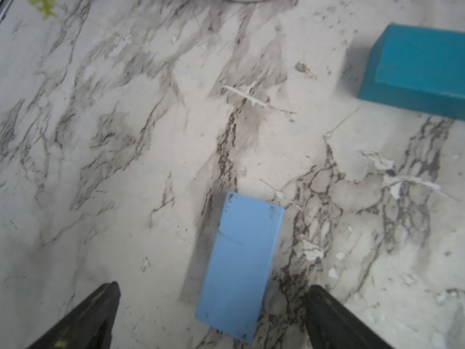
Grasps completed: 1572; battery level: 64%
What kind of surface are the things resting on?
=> A white surface with grey marble veining
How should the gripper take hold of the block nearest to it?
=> Grip it gently by its long sides
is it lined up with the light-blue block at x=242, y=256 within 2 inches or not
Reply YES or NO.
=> YES.
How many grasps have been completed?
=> 1572 grasps
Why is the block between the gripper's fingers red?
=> It isn't red; the block there is light blue.
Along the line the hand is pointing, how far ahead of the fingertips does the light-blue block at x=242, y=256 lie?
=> About 0.3 inches.
